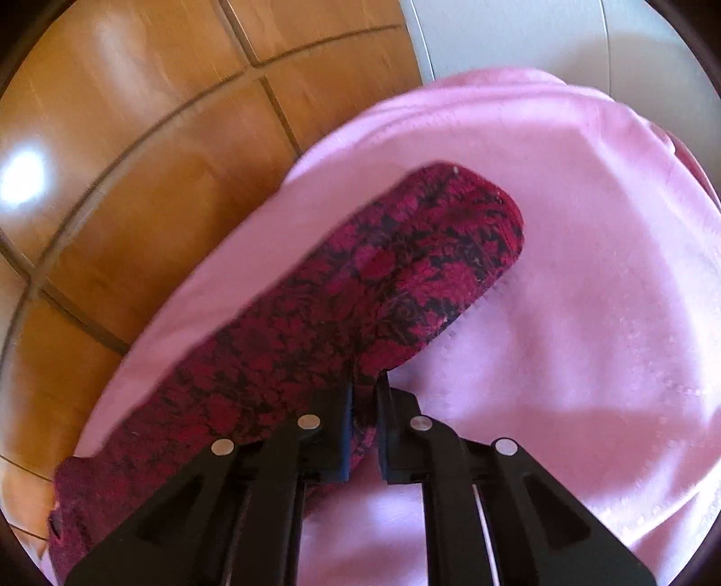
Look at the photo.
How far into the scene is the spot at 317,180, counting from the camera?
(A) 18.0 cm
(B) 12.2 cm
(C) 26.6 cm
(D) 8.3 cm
(C) 26.6 cm

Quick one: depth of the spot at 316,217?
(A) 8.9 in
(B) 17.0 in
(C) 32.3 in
(A) 8.9 in

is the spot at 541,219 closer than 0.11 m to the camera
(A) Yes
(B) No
(B) No

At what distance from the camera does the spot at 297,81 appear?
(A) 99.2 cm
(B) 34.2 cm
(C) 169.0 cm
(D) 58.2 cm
(B) 34.2 cm

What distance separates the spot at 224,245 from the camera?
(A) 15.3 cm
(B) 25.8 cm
(B) 25.8 cm

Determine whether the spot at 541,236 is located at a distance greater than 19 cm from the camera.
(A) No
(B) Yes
(A) No

